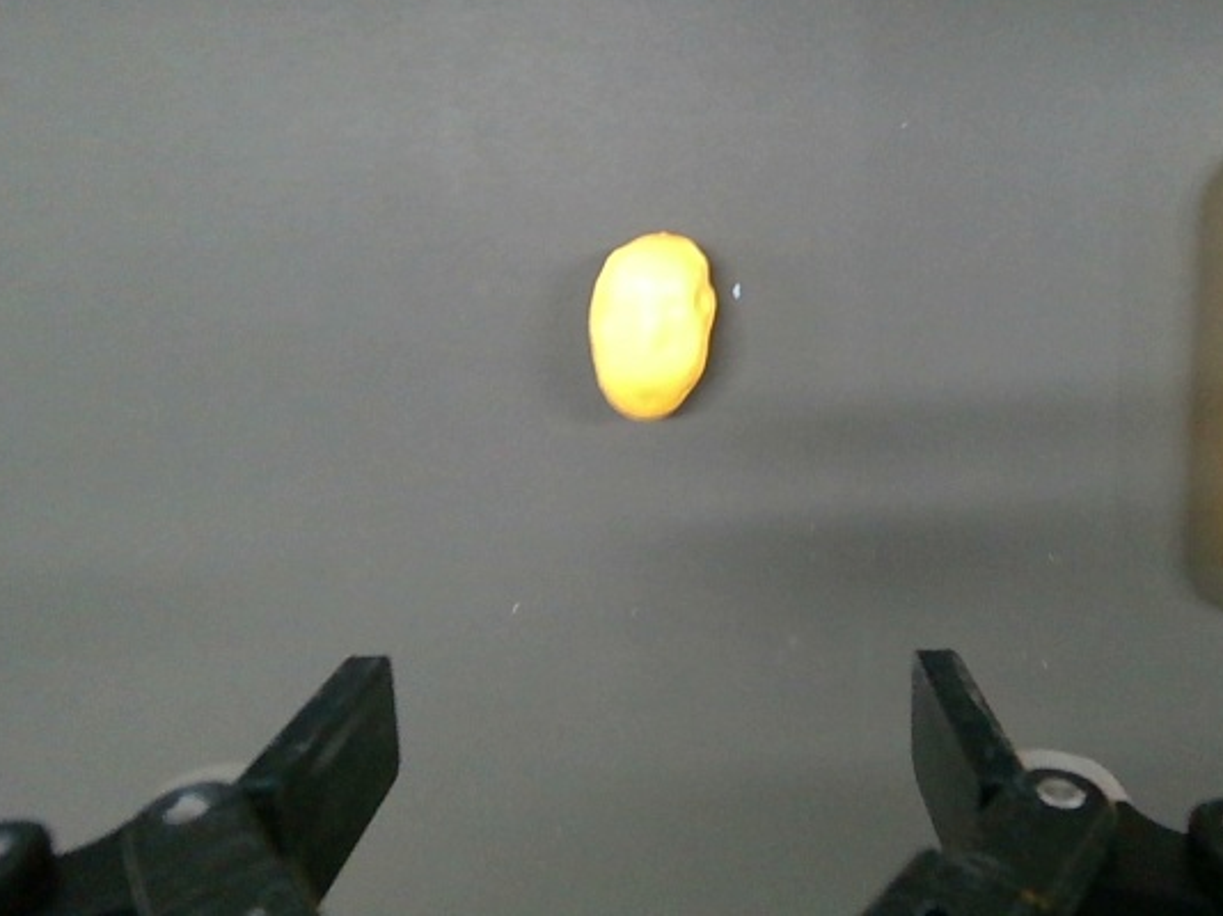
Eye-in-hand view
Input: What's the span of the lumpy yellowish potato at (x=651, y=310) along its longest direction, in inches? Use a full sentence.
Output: At its longest, the lumpy yellowish potato at (x=651, y=310) measures roughly 3.7 in.
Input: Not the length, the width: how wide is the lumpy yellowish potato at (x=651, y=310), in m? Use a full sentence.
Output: The real-world width of the lumpy yellowish potato at (x=651, y=310) is close to 0.059 m.
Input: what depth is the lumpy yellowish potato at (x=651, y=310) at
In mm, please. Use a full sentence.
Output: The lumpy yellowish potato at (x=651, y=310) lies at roughly 421 mm from the camera.
